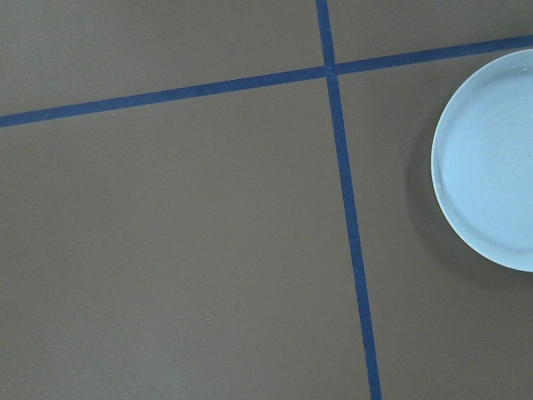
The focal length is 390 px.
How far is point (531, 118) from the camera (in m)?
0.344
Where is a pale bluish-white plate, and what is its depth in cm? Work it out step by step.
Location: (481, 152)
Endpoints: (482, 67), (482, 254)
Size in pixels = 254 − 67 = 187 px
True size ≈ 16.3 cm
Depth = focal length × true size / size in pixels = 390 × 16.3 / 187 = 34.0 cm
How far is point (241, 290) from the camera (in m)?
0.364
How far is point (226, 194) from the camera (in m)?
0.362
